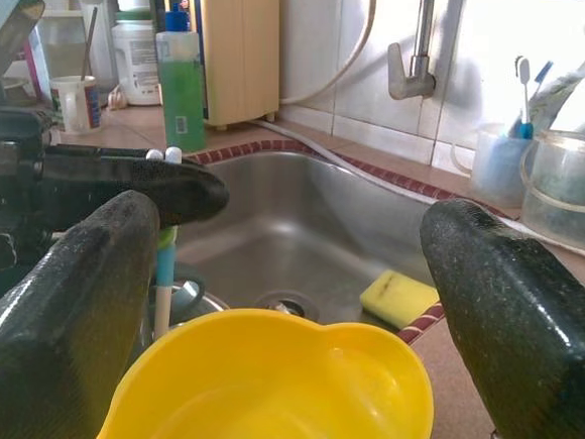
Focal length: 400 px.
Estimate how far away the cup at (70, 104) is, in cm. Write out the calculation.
Real size ≈ 7.2 cm
Opposite edges: (54, 107), (98, 101)
Apparent size = √((98 − 54)² + (107 − 101)²) = 44 px
Distance from the camera = focal length × real size ÷ apparent size = 400 × 7.2 ÷ 44 = 65.5 cm
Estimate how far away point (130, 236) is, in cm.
7.9
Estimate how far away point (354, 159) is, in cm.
58.5
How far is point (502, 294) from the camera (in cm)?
6.7
